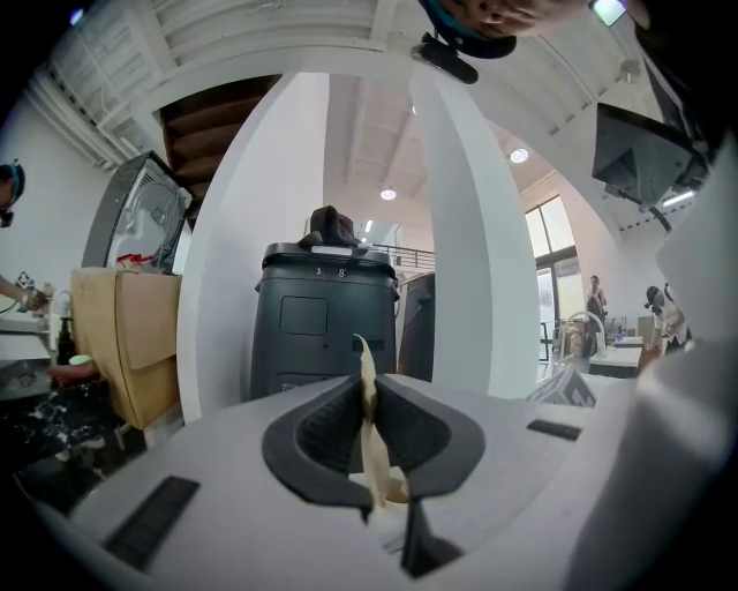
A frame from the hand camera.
Which is farther away in this picture, the point at column 341, row 366 or the point at column 422, row 312?
Answer:
The point at column 422, row 312
What is the distance between the camera and the point at column 313, row 411? Round it.
Answer:
6cm
Range to the point at column 438, row 253? Round it.
Answer:
55cm
Depth reading at the point at column 324, row 306? Round it.
Answer:
56cm
